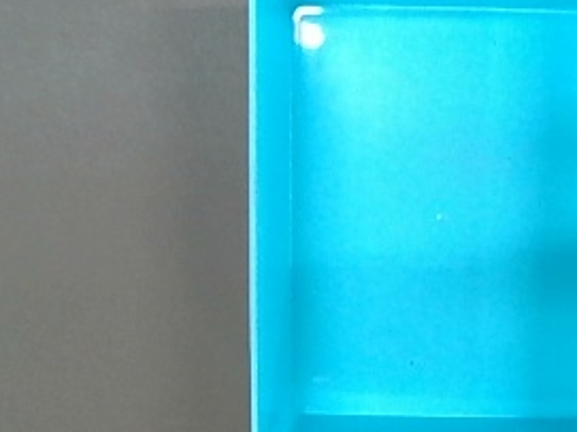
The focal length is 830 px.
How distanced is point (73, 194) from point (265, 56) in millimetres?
195

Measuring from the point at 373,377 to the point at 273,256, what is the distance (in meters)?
0.135

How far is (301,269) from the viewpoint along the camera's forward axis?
0.611m

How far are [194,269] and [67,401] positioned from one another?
0.142 metres

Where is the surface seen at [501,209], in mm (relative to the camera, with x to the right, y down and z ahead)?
(155, -4, 585)

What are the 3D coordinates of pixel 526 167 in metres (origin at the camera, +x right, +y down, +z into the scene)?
(0.172, -0.035, 0.578)

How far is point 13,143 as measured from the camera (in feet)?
2.042

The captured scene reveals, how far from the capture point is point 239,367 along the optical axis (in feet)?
2.061

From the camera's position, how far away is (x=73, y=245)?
0.629 metres

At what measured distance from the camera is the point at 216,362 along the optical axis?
0.630m

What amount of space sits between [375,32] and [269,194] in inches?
5.53

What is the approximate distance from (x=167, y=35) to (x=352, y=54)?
0.428ft

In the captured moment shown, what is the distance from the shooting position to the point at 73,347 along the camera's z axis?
2.106ft

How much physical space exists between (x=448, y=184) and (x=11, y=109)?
31.5 cm

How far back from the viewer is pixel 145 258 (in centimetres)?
62.4

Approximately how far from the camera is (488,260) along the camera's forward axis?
592mm

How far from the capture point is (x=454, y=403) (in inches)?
24.10

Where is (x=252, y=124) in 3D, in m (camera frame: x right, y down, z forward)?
(-0.020, -0.054, 0.498)
